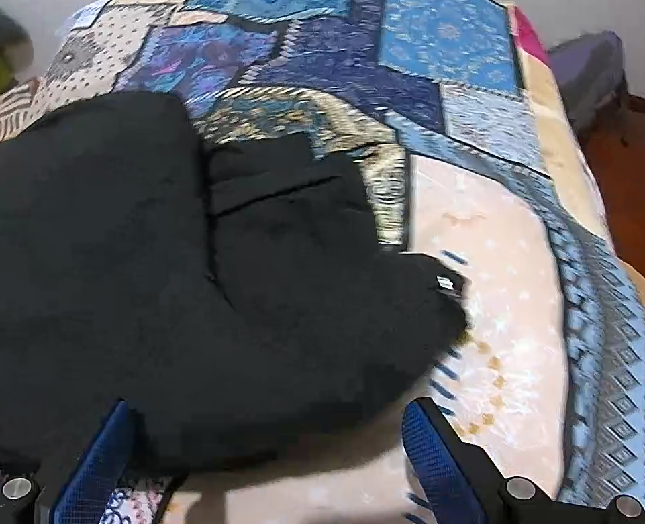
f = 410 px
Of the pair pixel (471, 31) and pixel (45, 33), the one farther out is pixel (45, 33).
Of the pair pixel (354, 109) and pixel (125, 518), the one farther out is pixel (354, 109).
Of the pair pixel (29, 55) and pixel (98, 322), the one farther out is pixel (29, 55).
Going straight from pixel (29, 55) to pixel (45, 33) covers 0.135 m.
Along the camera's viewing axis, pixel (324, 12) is 0.502 m out.
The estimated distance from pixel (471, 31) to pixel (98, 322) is 0.600 m.
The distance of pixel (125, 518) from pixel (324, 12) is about 0.594 m.
